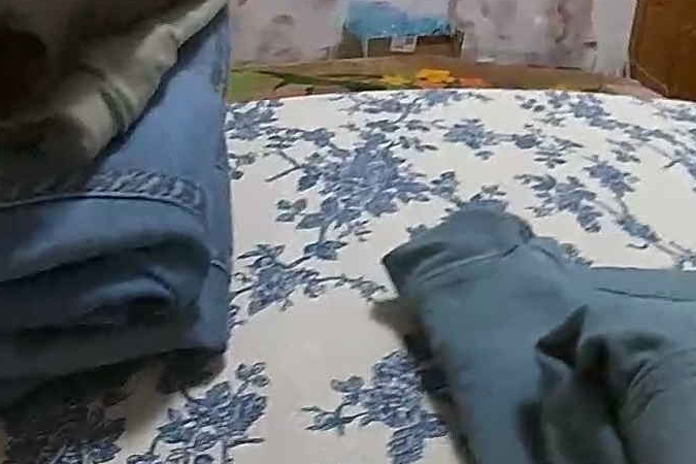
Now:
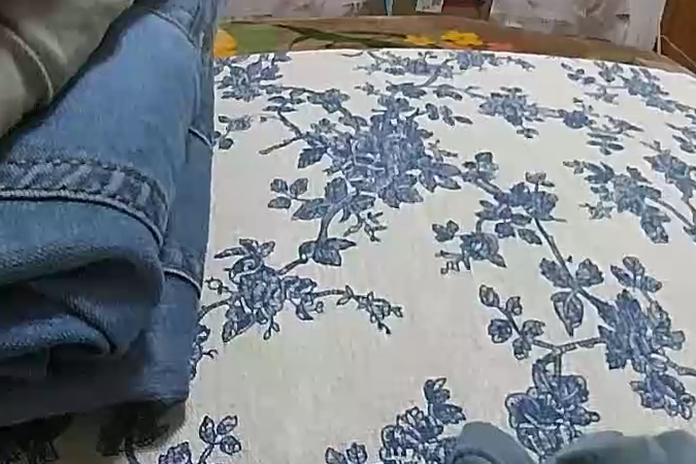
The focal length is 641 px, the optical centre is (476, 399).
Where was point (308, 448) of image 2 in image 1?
[319, 380]
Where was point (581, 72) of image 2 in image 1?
[532, 102]
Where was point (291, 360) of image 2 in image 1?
[303, 324]
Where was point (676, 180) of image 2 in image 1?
[610, 184]
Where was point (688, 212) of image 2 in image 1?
[619, 208]
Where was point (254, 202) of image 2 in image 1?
[265, 218]
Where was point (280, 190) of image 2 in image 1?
[285, 208]
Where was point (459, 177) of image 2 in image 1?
[428, 192]
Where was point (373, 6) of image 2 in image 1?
[349, 49]
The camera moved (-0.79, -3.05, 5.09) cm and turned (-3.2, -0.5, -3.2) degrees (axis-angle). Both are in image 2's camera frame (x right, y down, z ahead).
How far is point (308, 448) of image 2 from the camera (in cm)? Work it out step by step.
Match in image 1: (319, 380)
Lens distortion: small
With the camera's turn undone = (319, 380) rotated by (3.2, 0.5, 3.2) degrees = (327, 336)
Disparity in y = 336 - 448 = -112 px
Pixels from centre = 336 - 399 = -63 px
Depth = (focal length * move down - pixels from centre * move ahead) / disparity = (641 * (-3.05) - (-63) * 5.09) / (-112) = (-1955.05 - (-320.67)) / (-112) = -1634.38 / (-112) = 14.6 cm
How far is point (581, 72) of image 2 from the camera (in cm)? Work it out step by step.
Match in image 1: (532, 102)
Lens distortion: too large to triangulate
Depth: about 33.6 cm
